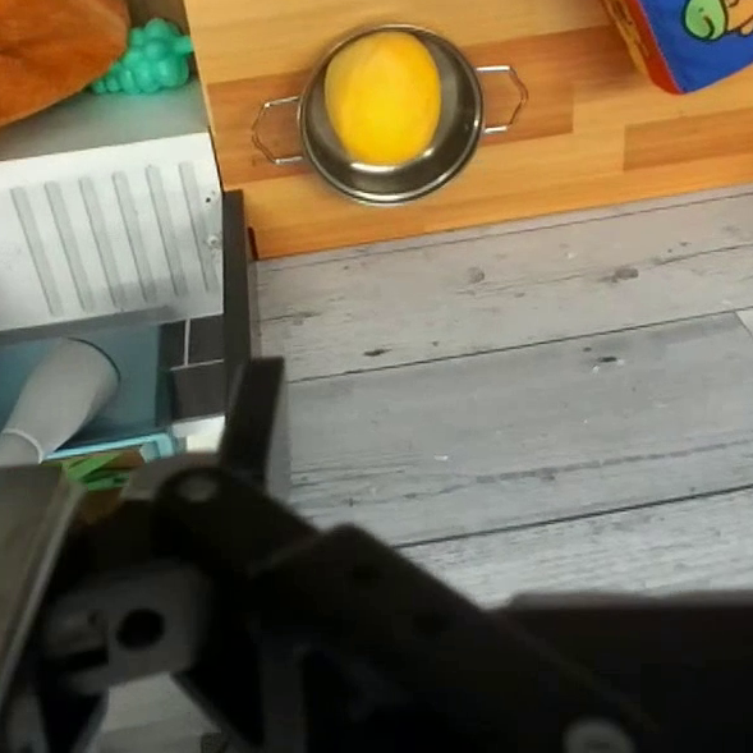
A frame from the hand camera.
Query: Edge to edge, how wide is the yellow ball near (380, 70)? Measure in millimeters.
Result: ~57 millimeters
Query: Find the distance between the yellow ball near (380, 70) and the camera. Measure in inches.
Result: ~17.9 inches
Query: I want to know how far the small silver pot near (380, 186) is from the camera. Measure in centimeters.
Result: ~50.9 centimeters
